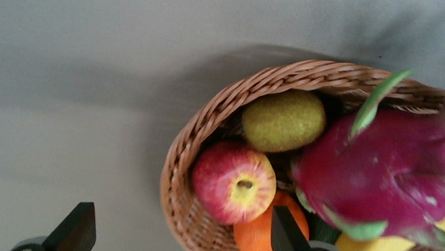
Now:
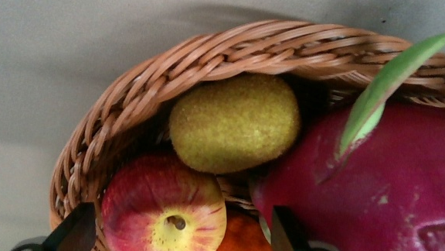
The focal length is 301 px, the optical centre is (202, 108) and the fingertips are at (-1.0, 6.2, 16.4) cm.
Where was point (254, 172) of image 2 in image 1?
[294, 154]
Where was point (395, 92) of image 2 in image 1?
[382, 101]
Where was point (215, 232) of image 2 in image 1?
[269, 191]
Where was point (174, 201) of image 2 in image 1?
[246, 169]
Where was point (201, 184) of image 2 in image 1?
[262, 160]
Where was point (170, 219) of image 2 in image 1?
[241, 183]
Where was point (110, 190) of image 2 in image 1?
[202, 162]
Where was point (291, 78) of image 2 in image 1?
[319, 93]
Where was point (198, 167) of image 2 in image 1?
[263, 147]
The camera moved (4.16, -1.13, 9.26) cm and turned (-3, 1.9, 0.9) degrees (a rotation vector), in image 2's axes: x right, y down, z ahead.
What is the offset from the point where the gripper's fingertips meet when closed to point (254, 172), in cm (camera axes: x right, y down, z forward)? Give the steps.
Match in image 1: (294, 154)
Lens distortion: small
With the camera's turn undone = (294, 154) rotated by (3, -1.9, -0.9) degrees = (283, 136)
Shift in y = 136 − 172 = -36 px
Pixels from centre = 136 − 108 = 28 px
Depth = (focal length × move down − pixels from centre × move ahead) / shift = (301 × (-1.13) − 28 × 9.26) / (-36) = (-340.13 − 259.28) / (-36) = -599.41 / (-36) = 16.7 cm
Right of the camera = (x − centre x) × depth / focal length = (254 − 202) × 16.7 / 301 = 2.9 cm
Down from the camera = (y − centre y) × depth / focal length = (172 − 108) × 16.7 / 301 = 3.6 cm
From the fingertips = (right, down, depth) − fingertips = (2.9, 3.6, 16.7) − (-1.0, 6.2, 16.4) = (3.9, -2.6, 0.3) cm
Between the fingers? no
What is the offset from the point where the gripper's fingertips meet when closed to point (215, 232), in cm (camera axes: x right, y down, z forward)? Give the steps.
Match in image 1: (269, 191)
Lens distortion: small
With the camera's turn undone = (269, 191) rotated by (3, -1.9, -0.9) degrees = (259, 173)
Shift in y = 173 − 232 = -59 px
Pixels from centre = 173 − 108 = 65 px
Depth = (focal length × move down − pixels from centre × move ahead) / shift = (301 × (-1.13) − 65 × 9.26) / (-59) = (-340.13 − 601.9) / (-59) = -942.03 / (-59) = 16.0 cm
Right of the camera = (x − centre x) × depth / focal length = (215 − 202) × 16.0 / 301 = 0.7 cm
Down from the camera = (y − centre y) × depth / focal length = (232 − 108) × 16.0 / 301 = 6.6 cm
From the fingertips = (right, down, depth) − fingertips = (0.7, 6.6, 16.0) − (-1.0, 6.2, 16.4) = (1.7, 0.4, -0.4) cm
Between the fingers? yes
